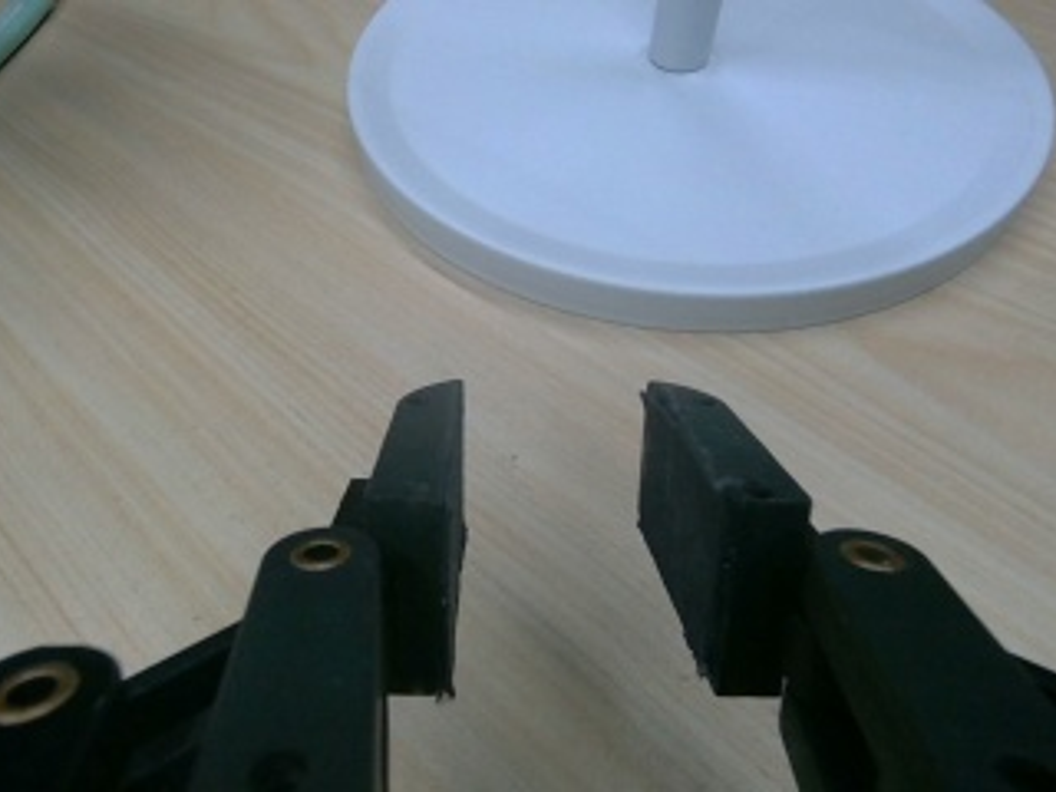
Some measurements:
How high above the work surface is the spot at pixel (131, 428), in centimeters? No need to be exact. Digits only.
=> 0
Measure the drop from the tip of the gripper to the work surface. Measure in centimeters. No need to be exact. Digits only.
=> 4
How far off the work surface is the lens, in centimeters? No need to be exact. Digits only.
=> 13
